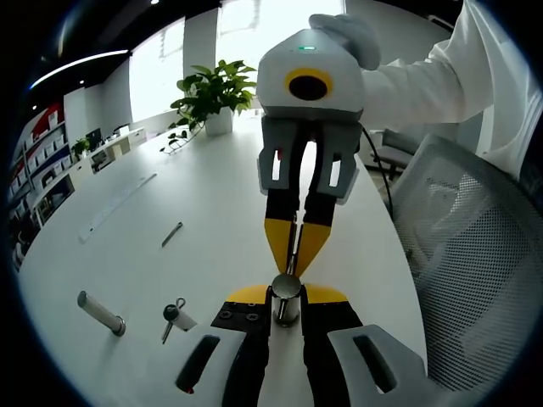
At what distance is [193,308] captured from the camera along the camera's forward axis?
148 mm

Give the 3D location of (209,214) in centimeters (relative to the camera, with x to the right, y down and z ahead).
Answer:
(-12.0, 1.3, 27.3)

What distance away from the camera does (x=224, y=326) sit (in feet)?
0.20

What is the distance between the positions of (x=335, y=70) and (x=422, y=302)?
11.87 inches

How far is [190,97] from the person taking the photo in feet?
1.88

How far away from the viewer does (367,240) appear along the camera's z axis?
0.23 metres

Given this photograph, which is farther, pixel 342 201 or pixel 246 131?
pixel 246 131

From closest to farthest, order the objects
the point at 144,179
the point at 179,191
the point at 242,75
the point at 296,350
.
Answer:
the point at 296,350
the point at 179,191
the point at 144,179
the point at 242,75

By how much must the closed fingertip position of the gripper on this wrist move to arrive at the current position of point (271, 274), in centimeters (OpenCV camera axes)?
(-1.6, 1.7, 7.4)

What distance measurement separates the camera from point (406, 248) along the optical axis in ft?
0.80

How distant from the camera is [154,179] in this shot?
391 millimetres

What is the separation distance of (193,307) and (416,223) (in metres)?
0.34

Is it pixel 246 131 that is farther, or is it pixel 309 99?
pixel 246 131

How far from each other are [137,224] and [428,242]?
495 millimetres

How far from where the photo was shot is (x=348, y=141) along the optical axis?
0.13m

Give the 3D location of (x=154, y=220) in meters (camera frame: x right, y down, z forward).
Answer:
(-0.227, 0.024, 0.258)

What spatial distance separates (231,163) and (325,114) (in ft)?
1.21

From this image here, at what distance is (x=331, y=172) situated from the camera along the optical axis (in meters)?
0.13

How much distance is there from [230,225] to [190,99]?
25.19 inches

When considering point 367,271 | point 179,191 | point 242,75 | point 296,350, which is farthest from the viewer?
point 242,75

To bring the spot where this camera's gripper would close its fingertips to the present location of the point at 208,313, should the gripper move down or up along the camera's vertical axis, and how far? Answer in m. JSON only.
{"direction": "down", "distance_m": 0.049}

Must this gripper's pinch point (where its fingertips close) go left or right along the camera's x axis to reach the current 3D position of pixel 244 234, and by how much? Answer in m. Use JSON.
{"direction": "left", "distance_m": 0.056}

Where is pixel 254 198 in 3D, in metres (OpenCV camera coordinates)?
(-0.049, -0.014, 0.310)

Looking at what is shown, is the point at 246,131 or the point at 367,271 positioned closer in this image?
the point at 367,271

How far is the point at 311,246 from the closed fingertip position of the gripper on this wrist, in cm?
3.6

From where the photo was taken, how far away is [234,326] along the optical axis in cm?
6.2

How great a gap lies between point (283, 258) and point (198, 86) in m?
0.80
